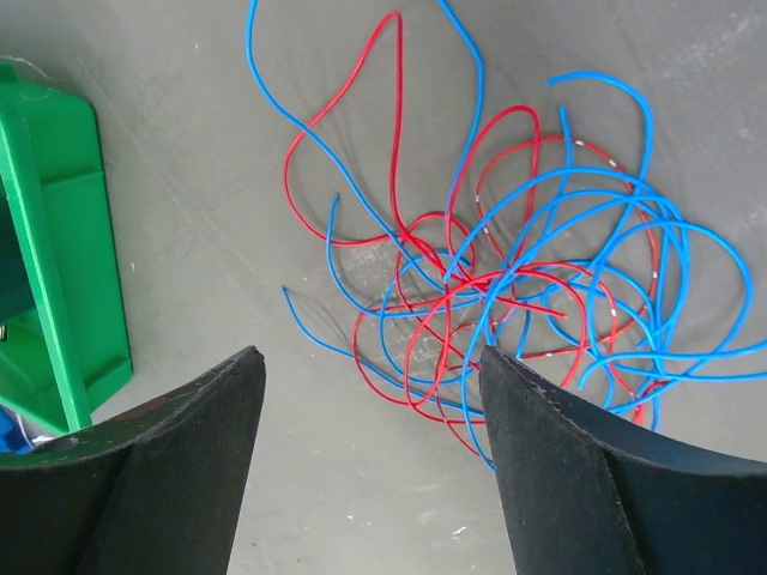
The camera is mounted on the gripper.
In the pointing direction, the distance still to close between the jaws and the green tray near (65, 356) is 76 mm.
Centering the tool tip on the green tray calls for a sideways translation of 195 mm left.
